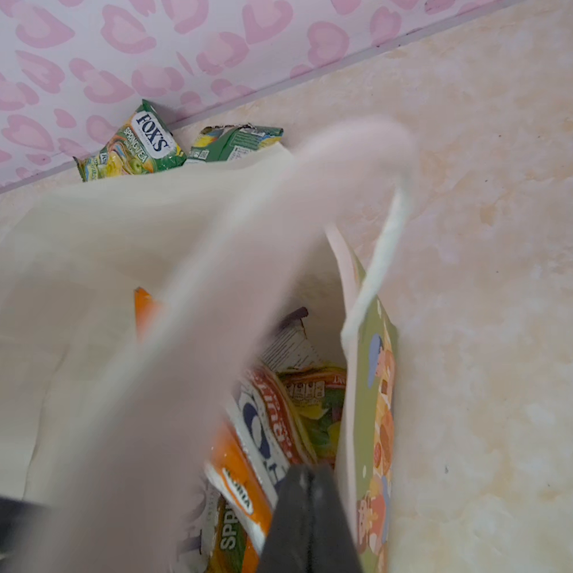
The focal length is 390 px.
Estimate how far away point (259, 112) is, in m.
0.53
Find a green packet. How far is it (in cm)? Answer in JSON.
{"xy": [226, 142], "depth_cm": 48.2}
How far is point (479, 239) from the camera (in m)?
0.36
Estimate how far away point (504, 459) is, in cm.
29.4
